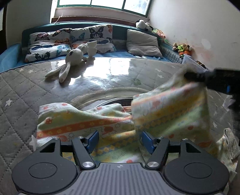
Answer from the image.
**How far away does the grey pillow located at (142, 42) sit from the point where this was shot?
A. 0.81 m
B. 1.56 m**
B

**What's the depth of the white plush rabbit located at (72, 60) in this frame?
A. 0.12 m
B. 0.27 m
C. 0.06 m**
B

**Looking at this photo, what's the depth of the pastel striped garment located at (84, 121)?
A. 0.08 m
B. 0.17 m**
B

**Tell me the distance between the white plush rabbit located at (72, 60) and the pastel striped garment located at (84, 121).
A. 0.20 m
B. 0.29 m
C. 0.43 m**
A

